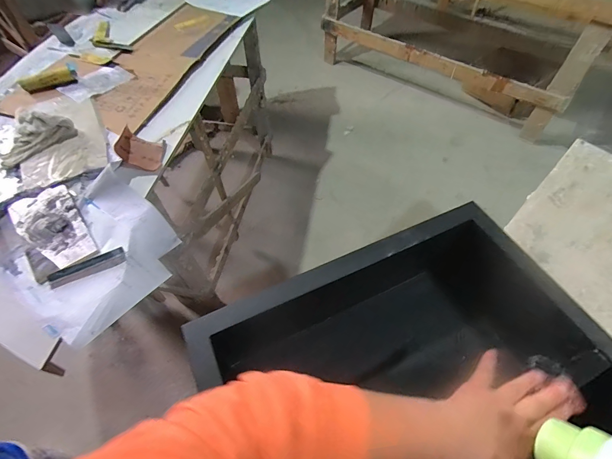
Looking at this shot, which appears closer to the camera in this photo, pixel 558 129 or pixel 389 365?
pixel 389 365

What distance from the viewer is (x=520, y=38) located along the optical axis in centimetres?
207.2

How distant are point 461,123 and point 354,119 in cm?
75.3

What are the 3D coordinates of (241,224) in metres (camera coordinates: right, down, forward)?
(-0.320, -0.025, 1.598)

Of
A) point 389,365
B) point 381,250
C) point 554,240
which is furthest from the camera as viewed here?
point 554,240

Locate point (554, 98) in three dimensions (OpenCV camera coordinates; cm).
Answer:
(133.1, -70.1, 171.5)

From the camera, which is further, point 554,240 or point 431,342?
point 554,240

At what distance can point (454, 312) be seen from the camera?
1.957 ft

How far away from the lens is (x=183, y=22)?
118.4 centimetres

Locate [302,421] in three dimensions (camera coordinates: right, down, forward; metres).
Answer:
(-0.003, 0.159, 0.266)

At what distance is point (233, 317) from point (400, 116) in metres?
2.095

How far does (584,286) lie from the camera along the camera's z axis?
0.644 meters

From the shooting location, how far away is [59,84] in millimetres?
981

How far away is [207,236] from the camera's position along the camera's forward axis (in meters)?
1.556

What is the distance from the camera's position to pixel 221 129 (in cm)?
189.6

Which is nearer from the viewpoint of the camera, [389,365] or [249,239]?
[389,365]

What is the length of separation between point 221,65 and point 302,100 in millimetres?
1172

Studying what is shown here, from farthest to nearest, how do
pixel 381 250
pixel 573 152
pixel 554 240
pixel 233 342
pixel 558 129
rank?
pixel 558 129
pixel 573 152
pixel 554 240
pixel 381 250
pixel 233 342

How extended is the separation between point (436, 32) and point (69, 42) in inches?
89.49

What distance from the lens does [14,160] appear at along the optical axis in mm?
775

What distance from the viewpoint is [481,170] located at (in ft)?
5.950

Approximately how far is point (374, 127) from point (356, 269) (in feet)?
6.083

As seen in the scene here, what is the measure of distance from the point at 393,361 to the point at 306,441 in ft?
1.130
